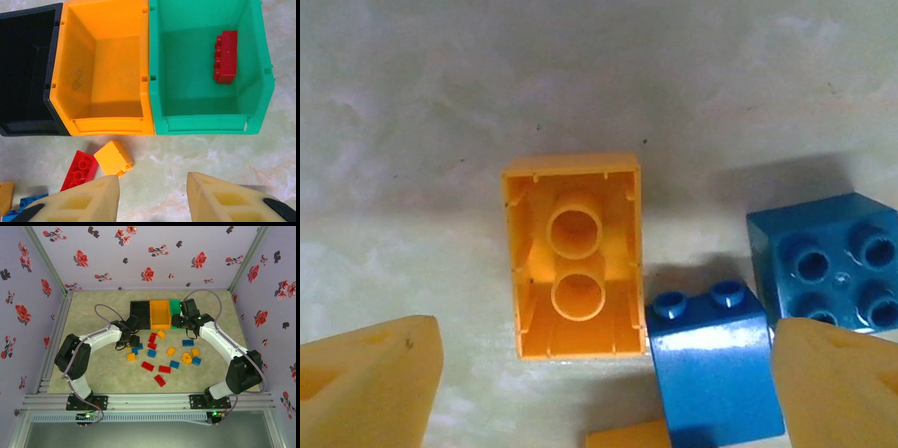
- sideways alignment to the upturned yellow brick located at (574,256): 0.7 cm left
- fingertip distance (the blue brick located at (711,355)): 4.3 cm
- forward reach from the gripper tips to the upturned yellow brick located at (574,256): 1.6 cm
